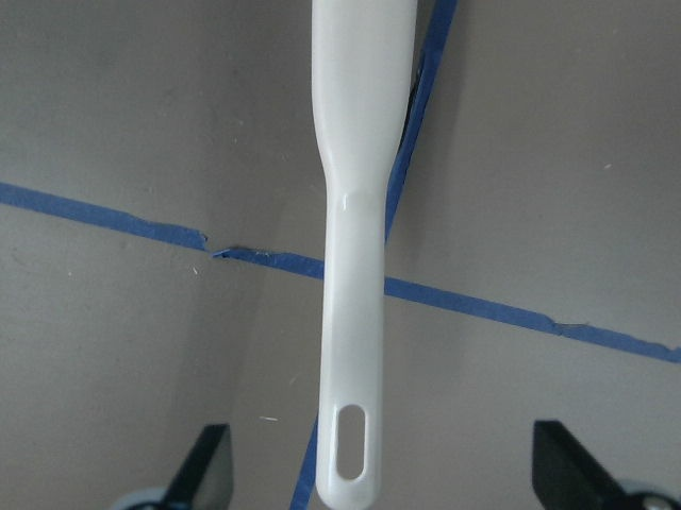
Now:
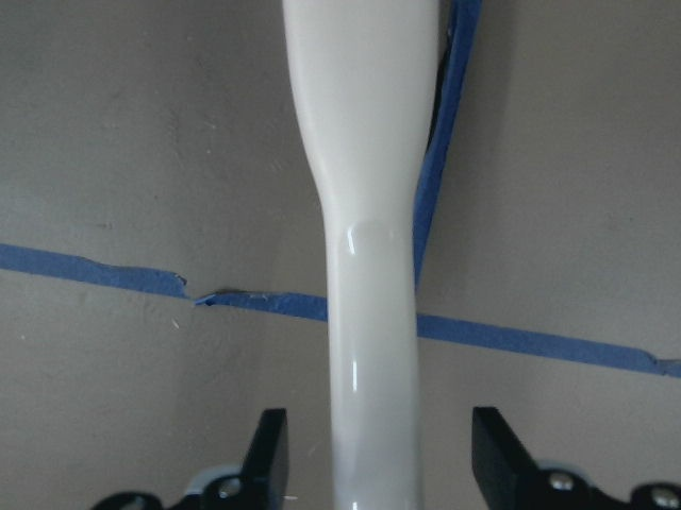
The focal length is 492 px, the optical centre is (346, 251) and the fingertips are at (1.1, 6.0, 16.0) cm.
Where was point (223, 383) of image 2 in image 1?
[228, 321]
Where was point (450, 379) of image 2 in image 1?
[403, 328]
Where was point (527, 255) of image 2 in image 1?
[465, 237]
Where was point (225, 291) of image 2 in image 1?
[236, 248]
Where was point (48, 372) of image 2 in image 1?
[87, 304]
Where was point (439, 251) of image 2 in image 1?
[401, 229]
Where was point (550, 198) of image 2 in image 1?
[484, 195]
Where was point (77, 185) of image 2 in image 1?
[130, 157]
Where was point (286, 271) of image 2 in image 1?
[286, 236]
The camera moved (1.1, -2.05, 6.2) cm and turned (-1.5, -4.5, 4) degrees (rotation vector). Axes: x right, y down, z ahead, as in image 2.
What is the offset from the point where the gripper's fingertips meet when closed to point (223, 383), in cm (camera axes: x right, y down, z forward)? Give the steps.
In image 1: (228, 321)
Lens distortion: small
Without the rotation = (228, 321) rotated by (1.5, 4.5, -4) degrees = (273, 314)
Parallax in y = 314 - 383 = -69 px
Pixels from centre = 314 - 251 = 63 px
Depth = (focal length * move down - pixels from centre * move ahead) / parallax = (492 * (-2.05) - 63 * 6.2) / (-69) = (-1008.6 - 390.6) / (-69) = -1399.2 / (-69) = 20.3 cm
Right of the camera = (x - centre x) * depth / focal length = (223 - 346) * 20.3 / 492 = -5.1 cm
Down from the camera = (y - centre y) * depth / focal length = (383 - 251) * 20.3 / 492 = 5.4 cm
Offset = (right, down, depth) - fingertips = (-5.1, 5.4, 20.3) - (1.1, 6.0, 16.0) = (-6.2, -0.6, 4.3) cm
Is that point where the fingertips would close? no
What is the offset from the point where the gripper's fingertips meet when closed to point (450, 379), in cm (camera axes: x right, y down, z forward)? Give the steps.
In image 1: (403, 328)
Lens distortion: small
Without the rotation = (403, 328) rotated by (1.5, 4.5, -4) degrees = (447, 310)
Parallax in y = 310 - 379 = -69 px
Pixels from centre = 310 - 251 = 59 px
Depth = (focal length * move down - pixels from centre * move ahead) / parallax = (492 * (-2.05) - 59 * 6.2) / (-69) = (-1008.6 - 365.8) / (-69) = -1374.4 / (-69) = 19.9 cm
Right of the camera = (x - centre x) * depth / focal length = (450 - 346) * 19.9 / 492 = 4.2 cm
Down from the camera = (y - centre y) * depth / focal length = (379 - 251) * 19.9 / 492 = 5.2 cm
Offset = (right, down, depth) - fingertips = (4.2, 5.2, 19.9) - (1.1, 6.0, 16.0) = (3.1, -0.8, 3.9) cm
Is that point where the fingertips would close? no
